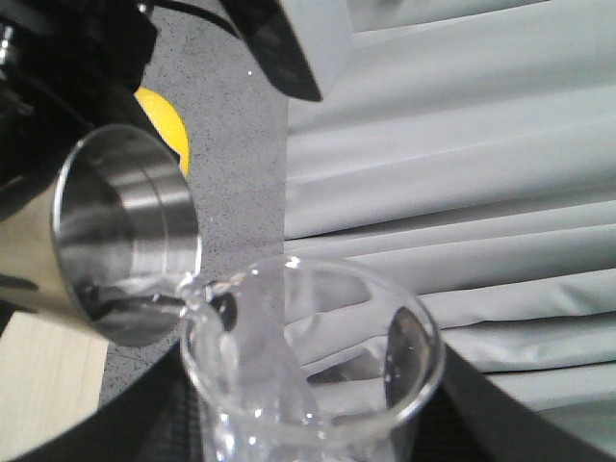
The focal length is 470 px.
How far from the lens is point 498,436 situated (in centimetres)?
6.6

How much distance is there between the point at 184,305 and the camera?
0.11 m

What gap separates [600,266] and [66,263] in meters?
0.58

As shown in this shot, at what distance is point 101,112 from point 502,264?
523 mm

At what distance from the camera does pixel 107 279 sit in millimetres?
112

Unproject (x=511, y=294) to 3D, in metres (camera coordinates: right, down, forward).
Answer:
(0.222, 0.082, 0.527)

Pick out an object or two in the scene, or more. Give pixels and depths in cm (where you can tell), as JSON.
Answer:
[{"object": "clear glass beaker", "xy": [309, 366]}, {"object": "jigger", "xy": [121, 236], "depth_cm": 11.4}]

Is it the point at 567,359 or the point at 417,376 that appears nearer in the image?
the point at 417,376

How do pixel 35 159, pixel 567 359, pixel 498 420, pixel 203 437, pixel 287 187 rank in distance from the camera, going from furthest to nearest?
pixel 287 187 → pixel 567 359 → pixel 35 159 → pixel 203 437 → pixel 498 420

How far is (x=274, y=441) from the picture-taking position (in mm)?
71

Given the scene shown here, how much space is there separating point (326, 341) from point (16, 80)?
3.74 inches

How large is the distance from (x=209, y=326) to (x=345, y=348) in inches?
1.40

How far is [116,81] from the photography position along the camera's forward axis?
0.433ft

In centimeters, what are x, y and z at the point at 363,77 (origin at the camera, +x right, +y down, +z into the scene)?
(8.1, -22.5, 74.5)

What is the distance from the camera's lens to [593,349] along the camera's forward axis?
19.16 inches

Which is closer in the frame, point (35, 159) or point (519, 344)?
point (35, 159)

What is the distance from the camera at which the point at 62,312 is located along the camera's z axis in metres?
0.09

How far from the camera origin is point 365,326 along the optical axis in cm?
11.3
